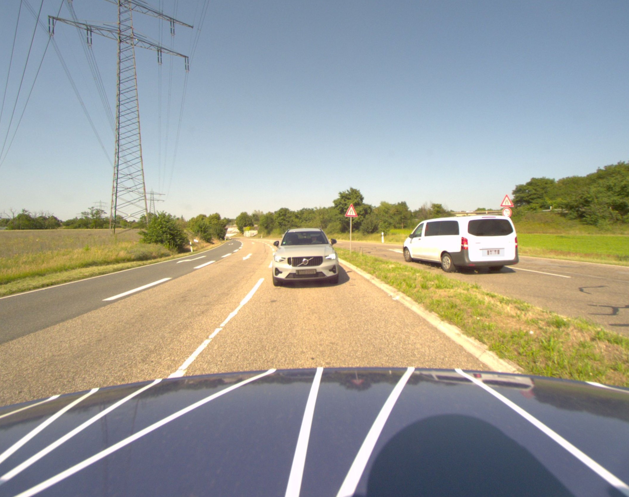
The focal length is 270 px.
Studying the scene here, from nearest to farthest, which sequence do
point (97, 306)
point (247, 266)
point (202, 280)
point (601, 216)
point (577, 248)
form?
1. point (97, 306)
2. point (202, 280)
3. point (247, 266)
4. point (577, 248)
5. point (601, 216)

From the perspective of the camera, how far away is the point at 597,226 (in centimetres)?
3957

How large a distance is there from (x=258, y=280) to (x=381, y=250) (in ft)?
42.8

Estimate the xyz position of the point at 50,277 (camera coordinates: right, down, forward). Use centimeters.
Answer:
(-1083, 116, 1140)

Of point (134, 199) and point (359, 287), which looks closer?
point (359, 287)

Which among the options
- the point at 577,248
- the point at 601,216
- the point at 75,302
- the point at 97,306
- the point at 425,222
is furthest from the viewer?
the point at 425,222

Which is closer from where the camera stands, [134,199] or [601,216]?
[601,216]

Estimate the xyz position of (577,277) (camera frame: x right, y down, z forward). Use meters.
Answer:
(7.95, 0.87, 8.02)

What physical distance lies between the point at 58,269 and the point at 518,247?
1745 cm

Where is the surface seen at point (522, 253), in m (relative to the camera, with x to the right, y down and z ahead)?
(5.51, 0.11, 7.00)

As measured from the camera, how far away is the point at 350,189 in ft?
156

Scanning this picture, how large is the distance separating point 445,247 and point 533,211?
57014mm

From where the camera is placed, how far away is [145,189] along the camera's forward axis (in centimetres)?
5468

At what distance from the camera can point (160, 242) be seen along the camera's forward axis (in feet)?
85.5

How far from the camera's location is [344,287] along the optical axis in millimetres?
7842

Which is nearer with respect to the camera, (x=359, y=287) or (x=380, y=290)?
(x=380, y=290)

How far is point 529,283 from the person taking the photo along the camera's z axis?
7467 millimetres

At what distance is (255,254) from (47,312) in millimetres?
14051

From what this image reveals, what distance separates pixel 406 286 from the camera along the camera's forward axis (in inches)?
265

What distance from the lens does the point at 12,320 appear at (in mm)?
5894

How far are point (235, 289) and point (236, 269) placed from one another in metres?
4.57

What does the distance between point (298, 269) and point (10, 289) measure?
33.9ft

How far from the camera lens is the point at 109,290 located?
8.85 meters
